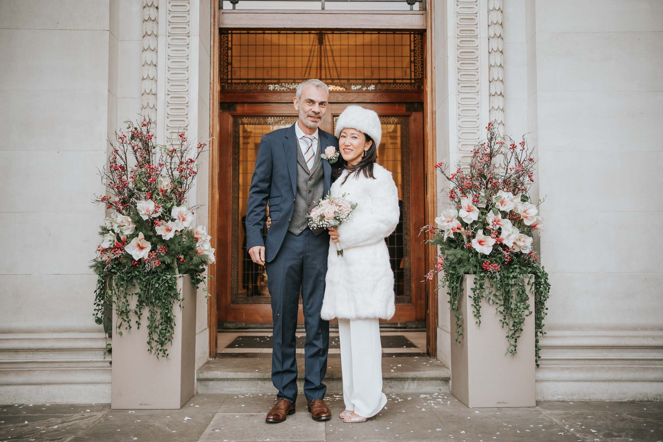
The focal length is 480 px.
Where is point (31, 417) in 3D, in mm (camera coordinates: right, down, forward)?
(-2054, 1343, 3281)

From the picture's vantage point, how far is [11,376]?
364 centimetres

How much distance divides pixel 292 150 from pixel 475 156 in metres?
1.41

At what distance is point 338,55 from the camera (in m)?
6.44

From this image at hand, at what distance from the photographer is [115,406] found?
339cm

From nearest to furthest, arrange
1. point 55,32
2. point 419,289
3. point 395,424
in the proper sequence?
1. point 395,424
2. point 55,32
3. point 419,289

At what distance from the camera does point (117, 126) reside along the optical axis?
4.00 metres

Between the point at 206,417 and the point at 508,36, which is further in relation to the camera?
the point at 508,36

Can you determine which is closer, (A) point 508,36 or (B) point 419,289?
(A) point 508,36

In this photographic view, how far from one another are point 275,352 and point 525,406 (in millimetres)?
1829

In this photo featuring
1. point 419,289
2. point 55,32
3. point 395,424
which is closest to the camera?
point 395,424

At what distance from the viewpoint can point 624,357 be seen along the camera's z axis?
12.4ft

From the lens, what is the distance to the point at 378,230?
3.04m

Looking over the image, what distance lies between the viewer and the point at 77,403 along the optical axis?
362cm

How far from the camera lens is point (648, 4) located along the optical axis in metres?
4.00

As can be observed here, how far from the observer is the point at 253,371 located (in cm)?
387

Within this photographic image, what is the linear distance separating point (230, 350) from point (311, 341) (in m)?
1.83

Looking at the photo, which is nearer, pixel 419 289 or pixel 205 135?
pixel 205 135

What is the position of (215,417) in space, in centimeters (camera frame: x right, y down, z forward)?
(-78, 132, 322)

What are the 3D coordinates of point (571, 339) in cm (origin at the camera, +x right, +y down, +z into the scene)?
(191, 94, 381)

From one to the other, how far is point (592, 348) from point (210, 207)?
3.38 m

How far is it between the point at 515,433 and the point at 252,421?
1657 millimetres

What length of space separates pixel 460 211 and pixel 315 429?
5.73 feet
